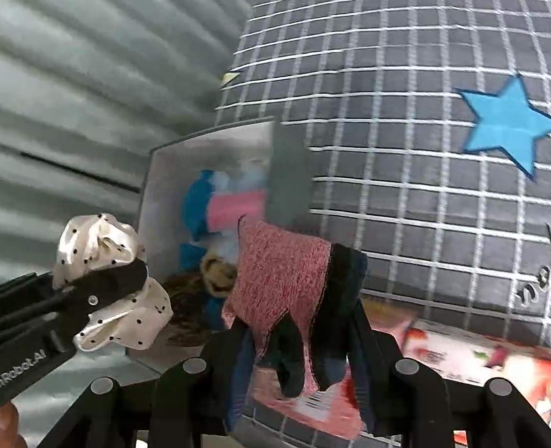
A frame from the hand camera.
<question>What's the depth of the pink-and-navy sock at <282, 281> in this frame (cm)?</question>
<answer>About 10.7 cm.</answer>
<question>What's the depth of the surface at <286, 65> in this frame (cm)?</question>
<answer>About 42.5 cm.</answer>
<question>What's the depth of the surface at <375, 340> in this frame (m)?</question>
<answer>About 0.087 m.</answer>
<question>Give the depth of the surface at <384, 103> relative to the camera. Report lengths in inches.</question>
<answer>About 13.2 in.</answer>
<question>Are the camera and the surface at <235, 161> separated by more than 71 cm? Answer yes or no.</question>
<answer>No.</answer>
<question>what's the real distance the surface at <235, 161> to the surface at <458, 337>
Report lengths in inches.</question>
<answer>About 13.4 in.</answer>
